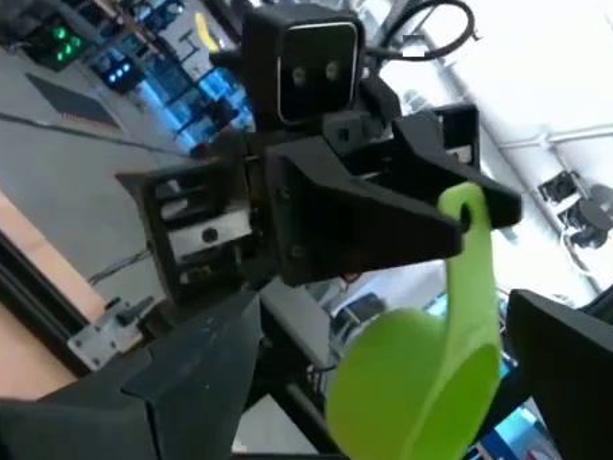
**Which of the two, the spot at (115,177) or the spot at (12,173), is further from the camera? Answer in a sentence.**
Of the spot at (115,177) and the spot at (12,173), the more distant from the viewpoint is the spot at (115,177).

**Which of the two, the spot at (531,14) or the spot at (51,89), is further from the camera? Answer in a sentence.**
Of the spot at (531,14) and the spot at (51,89), the more distant from the viewpoint is the spot at (51,89).

**Which of the two, the spot at (395,285) or the spot at (449,150), is further from the camera? Answer in a sentence.**
Of the spot at (395,285) and the spot at (449,150), the more distant from the viewpoint is the spot at (395,285).

**depth of the spot at (516,433)
Roughly is fine. Tell me briefly.**
The depth of the spot at (516,433) is 341 cm.

